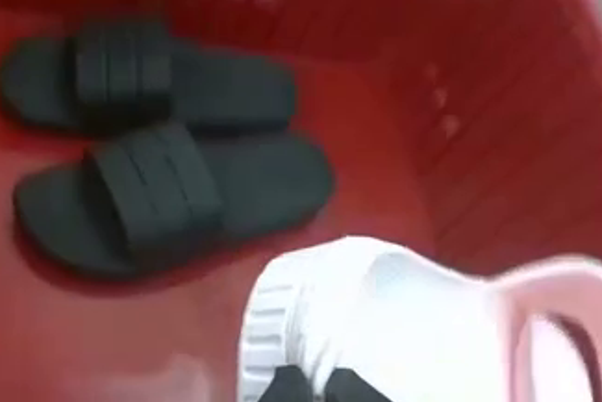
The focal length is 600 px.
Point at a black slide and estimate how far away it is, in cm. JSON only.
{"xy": [169, 197], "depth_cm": 40.3}
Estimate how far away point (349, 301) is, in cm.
12.7
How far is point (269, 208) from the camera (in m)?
0.460
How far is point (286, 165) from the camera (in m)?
0.487
